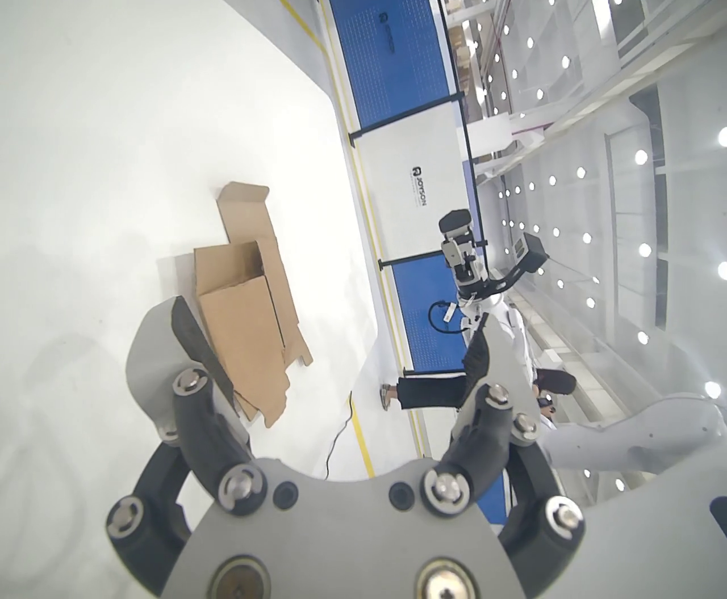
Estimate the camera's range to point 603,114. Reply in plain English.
13.3 feet.

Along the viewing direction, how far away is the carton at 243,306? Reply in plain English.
Its depth is about 0.8 feet.

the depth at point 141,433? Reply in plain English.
0.6 feet or so.

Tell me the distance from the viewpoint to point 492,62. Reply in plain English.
Approximately 16.4 feet.

